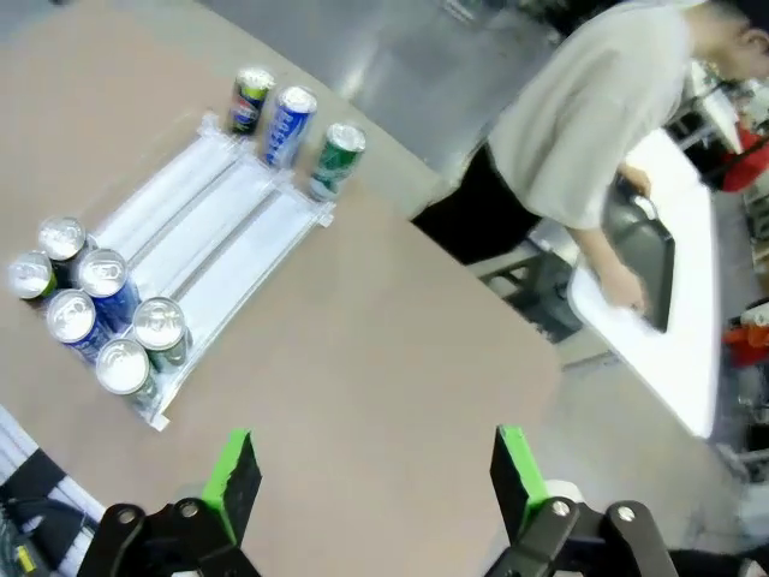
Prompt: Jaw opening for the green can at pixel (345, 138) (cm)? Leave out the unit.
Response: 4.5

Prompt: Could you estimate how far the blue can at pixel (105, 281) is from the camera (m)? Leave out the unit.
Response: 0.353

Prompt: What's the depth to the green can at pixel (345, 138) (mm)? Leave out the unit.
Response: 536

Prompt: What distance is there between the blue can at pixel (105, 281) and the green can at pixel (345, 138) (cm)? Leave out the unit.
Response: 33.8

